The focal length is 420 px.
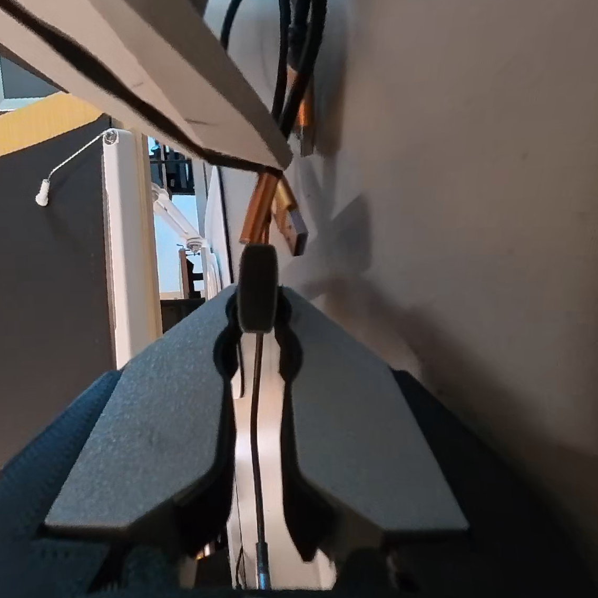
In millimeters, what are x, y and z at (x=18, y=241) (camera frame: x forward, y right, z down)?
(354, -247, -49)

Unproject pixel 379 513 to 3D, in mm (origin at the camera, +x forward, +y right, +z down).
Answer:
(65, 12, 34)

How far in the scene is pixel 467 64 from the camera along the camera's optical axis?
88mm

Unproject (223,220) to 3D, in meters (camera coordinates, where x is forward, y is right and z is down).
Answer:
(0.385, -0.070, -0.069)

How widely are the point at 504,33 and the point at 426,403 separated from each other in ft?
0.221

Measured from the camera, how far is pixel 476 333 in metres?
0.088

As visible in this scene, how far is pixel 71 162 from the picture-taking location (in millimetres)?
351

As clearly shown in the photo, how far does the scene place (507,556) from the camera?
0.200ft

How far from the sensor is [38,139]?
368 millimetres

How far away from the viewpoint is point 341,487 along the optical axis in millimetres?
69

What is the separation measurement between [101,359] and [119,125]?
19.1cm

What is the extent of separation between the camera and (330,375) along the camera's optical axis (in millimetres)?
94

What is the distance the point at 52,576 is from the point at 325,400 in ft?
0.178

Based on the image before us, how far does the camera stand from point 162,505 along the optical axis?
0.205 feet

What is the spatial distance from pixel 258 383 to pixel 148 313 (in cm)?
10.6

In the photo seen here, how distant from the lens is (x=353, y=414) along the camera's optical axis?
84 millimetres
